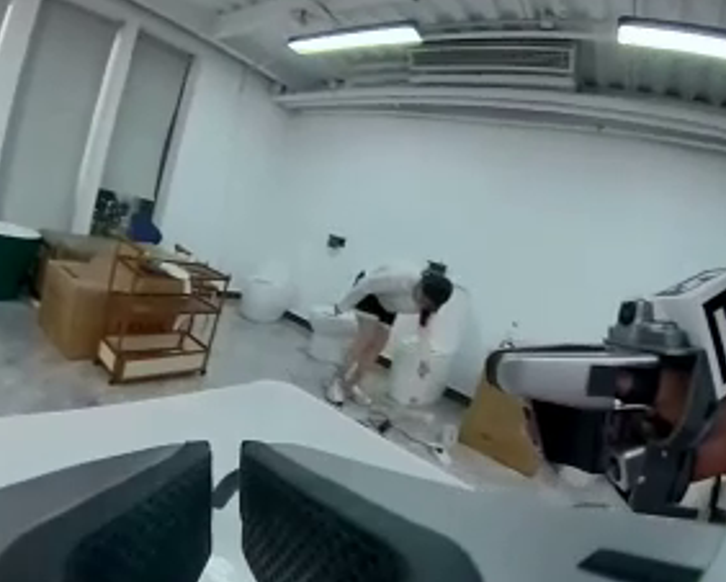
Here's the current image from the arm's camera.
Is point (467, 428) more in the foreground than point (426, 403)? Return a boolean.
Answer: true
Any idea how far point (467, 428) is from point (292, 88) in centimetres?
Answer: 397 centimetres
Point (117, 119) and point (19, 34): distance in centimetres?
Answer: 122 centimetres
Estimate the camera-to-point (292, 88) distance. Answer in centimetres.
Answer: 429 centimetres
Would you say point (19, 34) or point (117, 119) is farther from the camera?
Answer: point (117, 119)
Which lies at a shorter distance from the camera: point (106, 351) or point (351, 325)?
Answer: point (106, 351)
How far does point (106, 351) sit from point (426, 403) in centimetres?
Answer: 246 centimetres
